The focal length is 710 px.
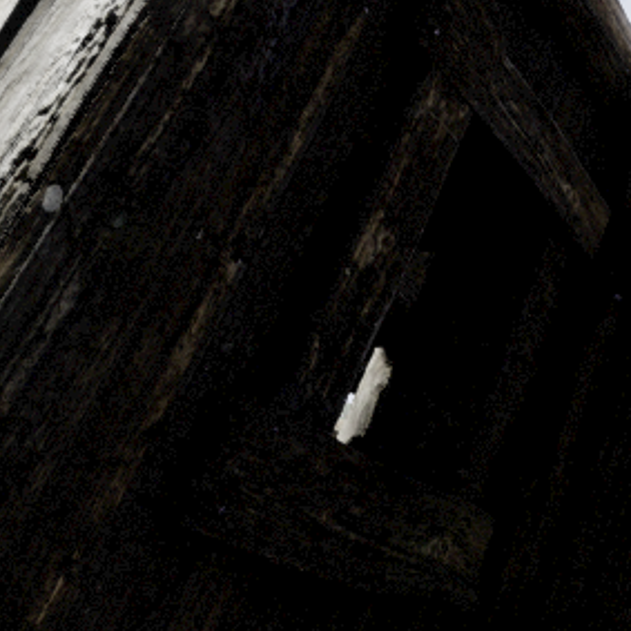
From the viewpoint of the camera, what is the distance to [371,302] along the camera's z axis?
1.80 m

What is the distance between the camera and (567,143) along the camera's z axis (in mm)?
2504

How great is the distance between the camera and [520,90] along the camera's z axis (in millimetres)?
2236

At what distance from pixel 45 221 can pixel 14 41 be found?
766 millimetres

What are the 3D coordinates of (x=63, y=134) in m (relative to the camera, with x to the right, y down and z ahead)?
(-0.45, -0.32, 1.21)

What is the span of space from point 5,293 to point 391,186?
1.02m

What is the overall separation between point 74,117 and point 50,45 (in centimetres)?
36

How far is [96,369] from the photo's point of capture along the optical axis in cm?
119

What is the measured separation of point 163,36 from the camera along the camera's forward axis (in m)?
1.27

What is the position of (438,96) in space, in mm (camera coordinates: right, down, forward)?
(298, -566, 1915)

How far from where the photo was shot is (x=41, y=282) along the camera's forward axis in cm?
112

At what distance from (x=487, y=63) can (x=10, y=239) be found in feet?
4.63

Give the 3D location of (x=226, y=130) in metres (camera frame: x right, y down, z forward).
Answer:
(-0.18, -0.35, 1.35)

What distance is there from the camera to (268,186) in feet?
5.17

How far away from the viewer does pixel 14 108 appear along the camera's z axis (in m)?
1.38

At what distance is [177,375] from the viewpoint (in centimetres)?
142
